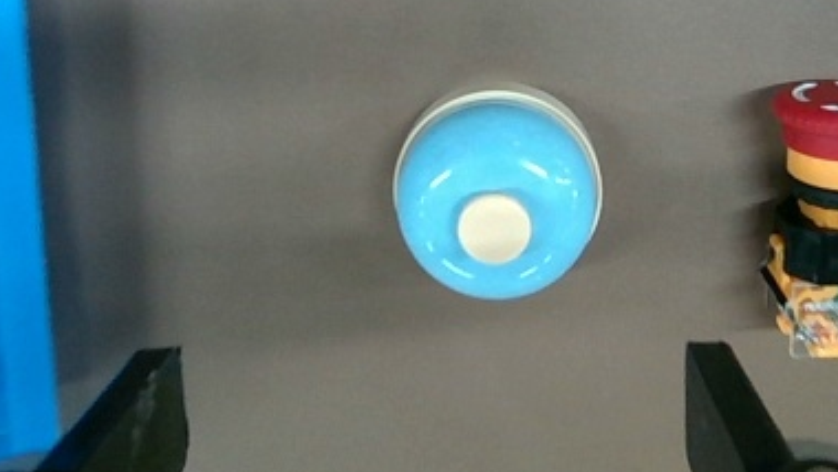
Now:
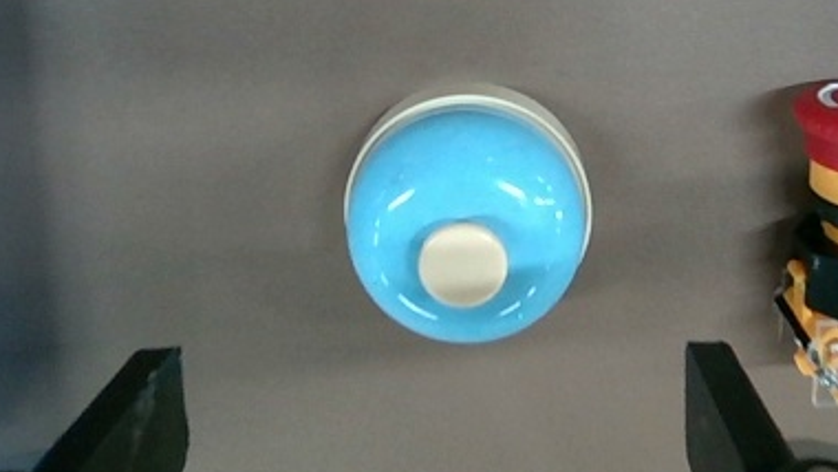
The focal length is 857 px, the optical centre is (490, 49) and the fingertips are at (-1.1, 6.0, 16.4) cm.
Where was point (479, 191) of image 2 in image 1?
[508, 169]
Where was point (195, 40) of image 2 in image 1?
[269, 45]
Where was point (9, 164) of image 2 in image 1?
[117, 151]
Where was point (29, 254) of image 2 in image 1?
[129, 228]
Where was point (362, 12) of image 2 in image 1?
[410, 21]
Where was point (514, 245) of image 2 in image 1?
[537, 213]
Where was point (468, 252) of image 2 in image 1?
[499, 218]
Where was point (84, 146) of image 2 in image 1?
[177, 135]
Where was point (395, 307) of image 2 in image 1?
[437, 268]
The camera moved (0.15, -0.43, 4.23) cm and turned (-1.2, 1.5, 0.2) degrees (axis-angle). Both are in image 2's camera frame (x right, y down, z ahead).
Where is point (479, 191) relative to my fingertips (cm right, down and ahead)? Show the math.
In image 1: (508, 169)
Lens distortion: small
Corrected for the turn = (508, 169) rotated by (1.2, -1.5, -0.2) degrees = (486, 151)
Shift in y = 151 - 191 = -40 px
Pixels from centre = 151 - 49 = 102 px
Depth = (focal length * move down - pixels from centre * move ahead) / shift = (857 * (-0.43) - 102 * 4.23) / (-40) = (-368.51 - 431.46) / (-40) = -799.97 / (-40) = 20.0 cm
Right of the camera = (x - centre x) * depth / focal length = (479 - 490) * 20.0 / 857 = -0.3 cm
Down from the camera = (y - centre y) * depth / focal length = (191 - 49) * 20.0 / 857 = 3.3 cm
From the fingertips = (right, down, depth) - fingertips = (-0.3, 3.3, 20.0) - (-1.1, 6.0, 16.4) = (0.8, -2.7, 3.6) cm
If I closed now, would that point be between the fingertips? no
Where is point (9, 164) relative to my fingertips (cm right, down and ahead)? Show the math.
In image 1: (117, 151)
Lens distortion: small
Corrected for the turn = (117, 151) rotated by (1.2, -1.5, -0.2) degrees = (91, 135)
Shift in x = 91 - 9 = 82 px
Pixels from centre = 91 - 490 = -399 px
Depth = (focal length * move right - pixels from centre * move ahead) / shift = (857 * 0.15 - (-399) * 4.23) / 82 = (128.55 - (-1687.77)) / 82 = 1816.32 / 82 = 22.2 cm
Right of the camera = (x - centre x) * depth / focal length = (9 - 490) * 22.2 / 857 = -12.5 cm
Down from the camera = (y - centre y) * depth / focal length = (164 - 49) * 22.2 / 857 = 3.0 cm
From the fingertips = (right, down, depth) - fingertips = (-12.5, 3.0, 22.2) - (-1.1, 6.0, 16.4) = (-11.4, -3.0, 5.8) cm
If I closed now, would that point be between the fingertips? no
